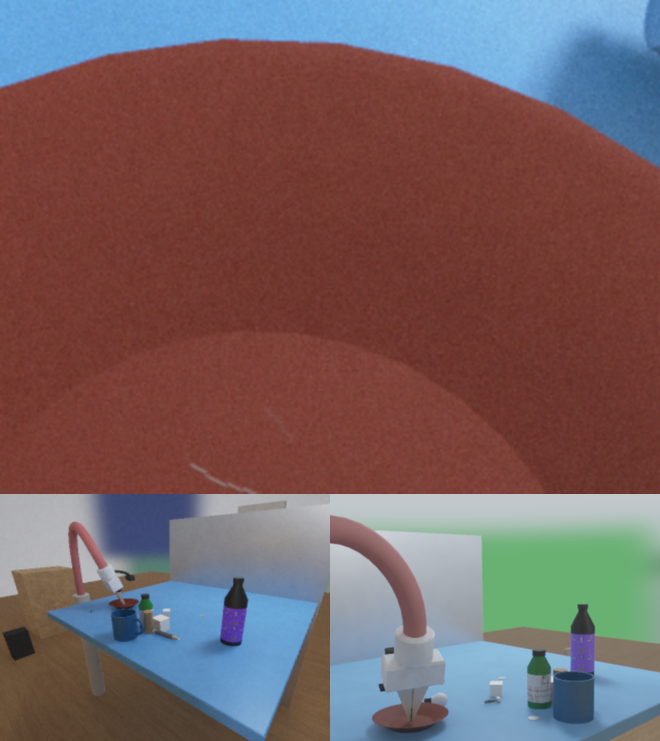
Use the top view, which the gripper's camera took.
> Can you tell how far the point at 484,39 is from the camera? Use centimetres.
Its depth is about 12.9cm.
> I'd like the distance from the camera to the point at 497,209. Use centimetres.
Looks like 11.1cm.
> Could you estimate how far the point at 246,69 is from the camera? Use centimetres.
About 10.4cm from the camera.
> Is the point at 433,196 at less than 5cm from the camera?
nope
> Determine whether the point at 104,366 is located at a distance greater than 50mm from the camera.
yep
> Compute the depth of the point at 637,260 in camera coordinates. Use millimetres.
Close to 110mm.
